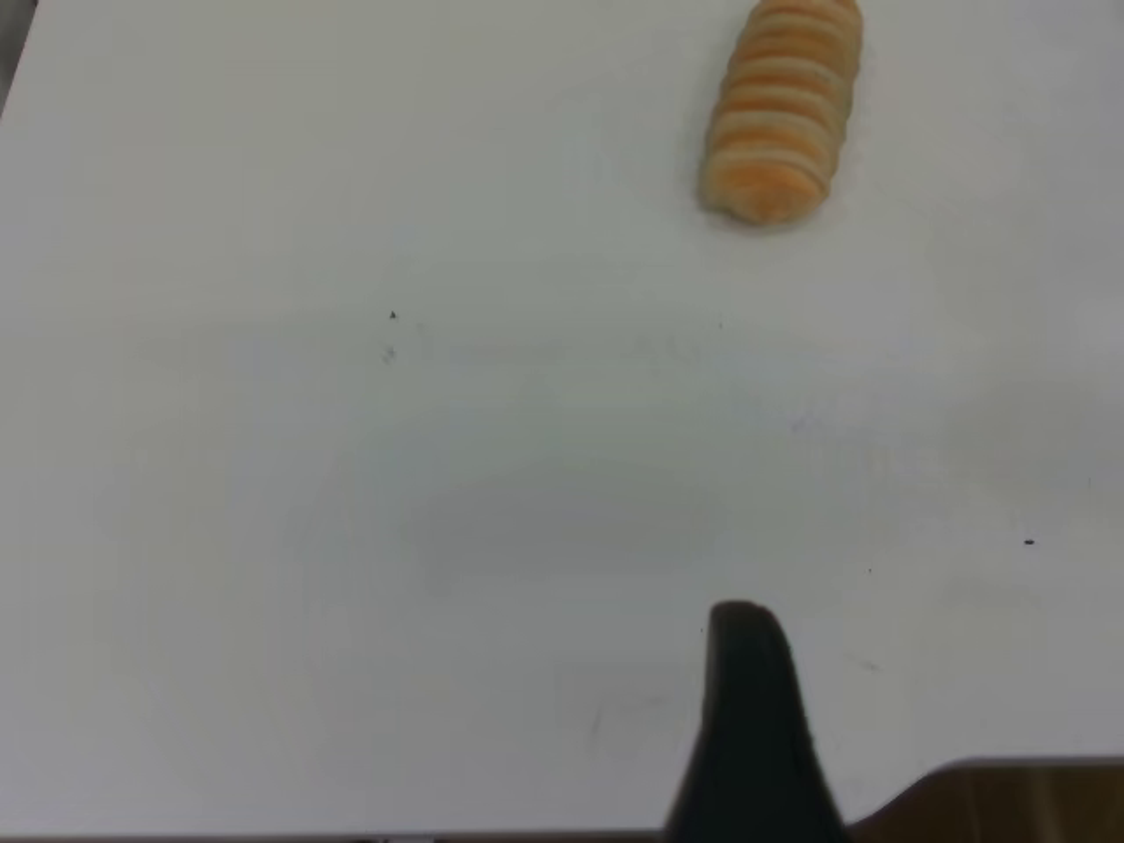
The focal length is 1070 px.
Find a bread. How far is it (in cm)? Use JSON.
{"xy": [778, 127], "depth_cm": 51.1}
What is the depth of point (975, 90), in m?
0.573
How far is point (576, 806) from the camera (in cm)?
41.1
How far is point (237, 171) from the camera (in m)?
0.548
